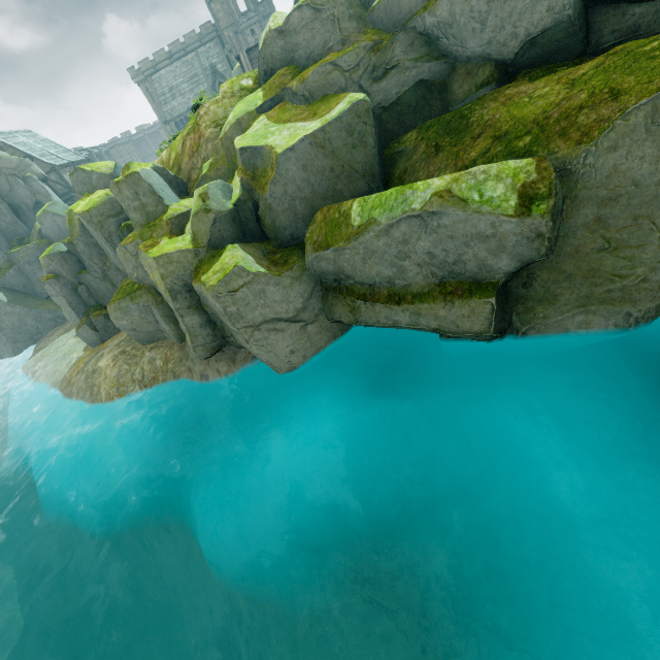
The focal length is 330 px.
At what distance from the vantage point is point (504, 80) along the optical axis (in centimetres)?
1031

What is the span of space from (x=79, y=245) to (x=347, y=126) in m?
16.4

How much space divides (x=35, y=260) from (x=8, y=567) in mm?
25715

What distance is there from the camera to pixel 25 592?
55.3 feet

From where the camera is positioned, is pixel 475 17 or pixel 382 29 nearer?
pixel 475 17

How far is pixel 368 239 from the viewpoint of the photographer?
349 inches

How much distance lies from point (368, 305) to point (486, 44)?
8644 millimetres

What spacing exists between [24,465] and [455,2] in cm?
3346

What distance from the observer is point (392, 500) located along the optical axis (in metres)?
10.3

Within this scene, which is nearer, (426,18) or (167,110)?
(426,18)

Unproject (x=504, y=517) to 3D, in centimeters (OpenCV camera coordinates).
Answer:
(452, 484, 854)

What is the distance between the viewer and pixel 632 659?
576cm

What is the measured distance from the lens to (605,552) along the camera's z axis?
6.81 metres

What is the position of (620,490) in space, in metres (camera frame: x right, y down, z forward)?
(6.43, 3.55, 7.31)

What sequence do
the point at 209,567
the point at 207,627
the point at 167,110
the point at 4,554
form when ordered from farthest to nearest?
the point at 167,110, the point at 4,554, the point at 207,627, the point at 209,567

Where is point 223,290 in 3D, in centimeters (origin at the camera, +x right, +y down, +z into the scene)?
(-327, -122, 1012)

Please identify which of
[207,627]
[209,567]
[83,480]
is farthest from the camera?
[83,480]

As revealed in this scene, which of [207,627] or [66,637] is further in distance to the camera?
[66,637]

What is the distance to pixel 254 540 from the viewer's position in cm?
1070

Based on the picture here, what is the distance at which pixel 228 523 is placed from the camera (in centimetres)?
1098

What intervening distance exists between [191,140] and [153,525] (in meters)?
17.4

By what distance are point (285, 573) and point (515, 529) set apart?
22.6 feet

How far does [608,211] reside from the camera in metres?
7.23
